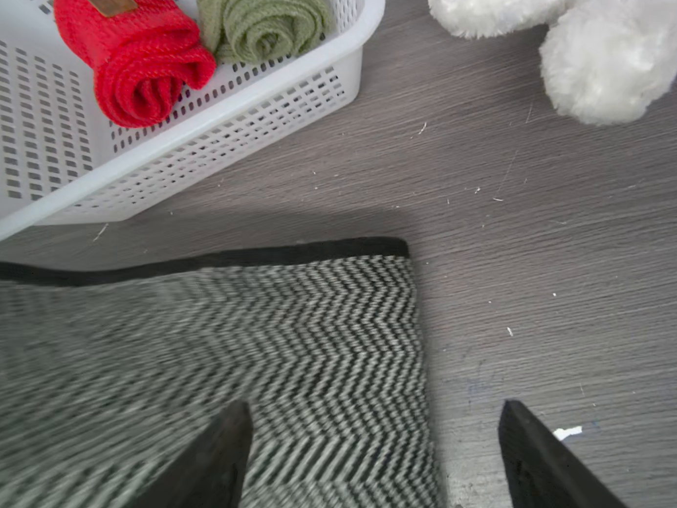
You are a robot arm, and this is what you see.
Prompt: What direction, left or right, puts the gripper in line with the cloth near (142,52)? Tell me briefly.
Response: Left, that's it.

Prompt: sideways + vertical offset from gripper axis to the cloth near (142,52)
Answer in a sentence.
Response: It's 207 mm to the left and 88 mm up in the gripper's frame.

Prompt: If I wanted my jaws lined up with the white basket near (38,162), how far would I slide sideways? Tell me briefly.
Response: About 310 mm to the left, I think.

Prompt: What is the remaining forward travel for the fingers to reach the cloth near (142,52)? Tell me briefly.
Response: The cloth near (142,52): 242 mm.

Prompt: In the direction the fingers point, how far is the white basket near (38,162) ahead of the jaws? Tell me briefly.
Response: About 218 mm along the axis.

